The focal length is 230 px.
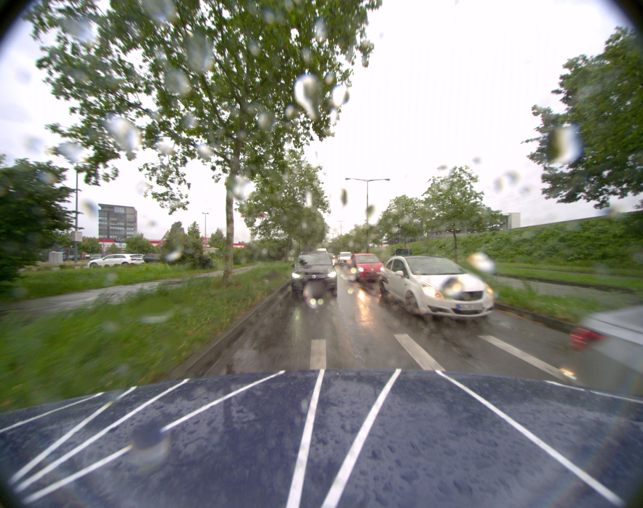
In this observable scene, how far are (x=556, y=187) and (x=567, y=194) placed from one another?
143 centimetres

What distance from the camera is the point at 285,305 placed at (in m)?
7.38

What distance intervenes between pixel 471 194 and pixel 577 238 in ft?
49.9

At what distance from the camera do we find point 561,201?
19390 mm

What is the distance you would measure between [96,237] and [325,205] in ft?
225

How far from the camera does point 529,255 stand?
29.1m

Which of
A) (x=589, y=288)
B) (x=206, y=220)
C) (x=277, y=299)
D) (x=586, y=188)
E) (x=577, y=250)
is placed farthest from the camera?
(x=206, y=220)

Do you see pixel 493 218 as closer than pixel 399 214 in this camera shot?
Yes

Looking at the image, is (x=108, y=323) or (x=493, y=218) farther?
(x=493, y=218)

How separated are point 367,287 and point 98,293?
11.5 metres

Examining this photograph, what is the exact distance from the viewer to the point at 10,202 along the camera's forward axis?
7.19 m

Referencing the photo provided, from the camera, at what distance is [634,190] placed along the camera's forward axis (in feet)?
43.7

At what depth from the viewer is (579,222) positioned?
29.2 m

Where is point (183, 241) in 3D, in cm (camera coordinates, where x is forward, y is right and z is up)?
(1954, -1205, 133)

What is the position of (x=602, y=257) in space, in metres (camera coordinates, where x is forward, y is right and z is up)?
(21.36, 26.43, -0.12)

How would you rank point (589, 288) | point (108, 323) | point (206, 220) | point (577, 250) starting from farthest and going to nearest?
point (206, 220) > point (577, 250) > point (589, 288) > point (108, 323)

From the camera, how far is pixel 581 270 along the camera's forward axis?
59.2 ft

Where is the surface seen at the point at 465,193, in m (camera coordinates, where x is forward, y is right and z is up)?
(22.66, 14.35, 6.34)

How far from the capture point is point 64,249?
8270 mm

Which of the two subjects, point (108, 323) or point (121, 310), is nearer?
point (108, 323)

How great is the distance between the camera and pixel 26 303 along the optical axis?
739cm

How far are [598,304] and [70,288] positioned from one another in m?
16.8

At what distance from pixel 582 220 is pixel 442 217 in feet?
65.1
